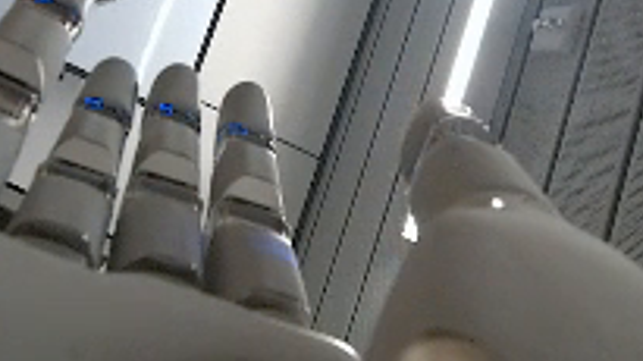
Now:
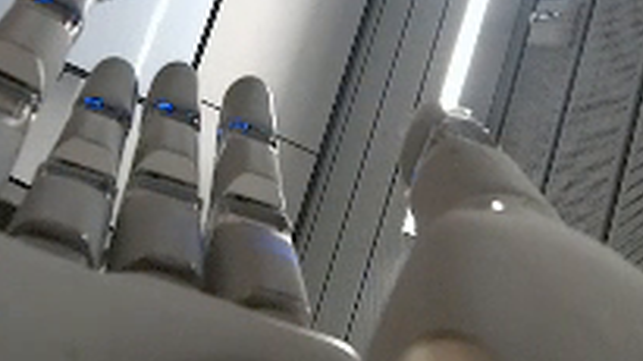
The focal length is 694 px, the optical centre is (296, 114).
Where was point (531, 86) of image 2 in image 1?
[534, 91]
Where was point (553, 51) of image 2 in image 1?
[556, 58]
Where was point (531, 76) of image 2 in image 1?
[534, 82]
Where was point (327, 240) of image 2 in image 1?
[328, 242]
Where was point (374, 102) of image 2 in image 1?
[378, 103]
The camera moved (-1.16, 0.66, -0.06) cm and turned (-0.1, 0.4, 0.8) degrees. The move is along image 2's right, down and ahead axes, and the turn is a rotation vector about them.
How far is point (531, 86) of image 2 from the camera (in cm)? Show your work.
Same point in image 1: (534, 91)
Lens distortion: small
Without the rotation = (534, 91) rotated by (0.1, -0.4, -0.8) degrees = (528, 87)
Shift in x = 528 - 531 = -3 px, too small to triangulate
Depth by eye ≈ 192.8 cm
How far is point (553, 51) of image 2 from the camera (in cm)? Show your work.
Same point in image 1: (556, 58)
Lens distortion: small
Without the rotation = (556, 58) rotated by (0.1, -0.4, -0.8) degrees = (550, 53)
Shift in x = 550 - 553 = -3 px, too small to triangulate
Depth by eye ≈ 191.0 cm
